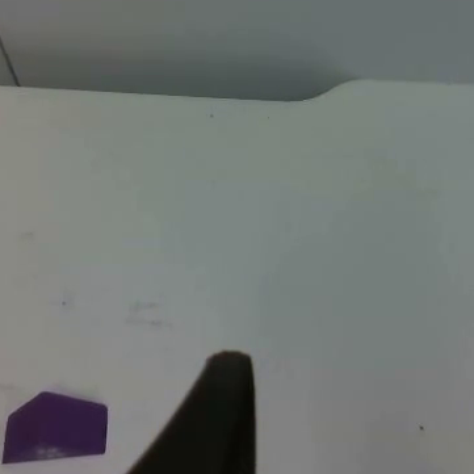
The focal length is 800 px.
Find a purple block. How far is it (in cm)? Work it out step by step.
Location: (55, 426)
Endpoints: (7, 427), (107, 427)
Size in the image = 107 − 7 = 100 px
Actual size ≈ 5.8 cm
Distance = focal length × actual size ÷ size in the image = 800 × 5.8 ÷ 100 = 46.4 cm
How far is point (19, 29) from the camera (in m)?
0.654
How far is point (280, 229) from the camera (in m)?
0.566
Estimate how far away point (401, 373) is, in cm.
49.2
